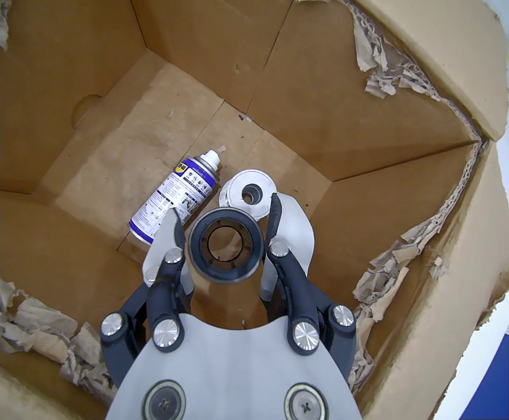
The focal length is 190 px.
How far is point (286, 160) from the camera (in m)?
0.250
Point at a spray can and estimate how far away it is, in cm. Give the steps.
Location: (175, 194)
Edge pixels: (140, 240), (217, 153)
Span in pixels = sqrt((217 - 140)^2 + (240 - 153)^2) = 116 px
True span: about 11.1 cm
Depth = focal length * true span / span in pixels = 190 * 11.1 / 116 = 18.2 cm
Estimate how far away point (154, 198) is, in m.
0.178
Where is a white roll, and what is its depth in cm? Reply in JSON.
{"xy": [239, 187], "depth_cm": 16.8}
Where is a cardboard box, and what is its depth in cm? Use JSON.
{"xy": [357, 120], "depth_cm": 15.0}
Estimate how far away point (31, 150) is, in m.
0.173
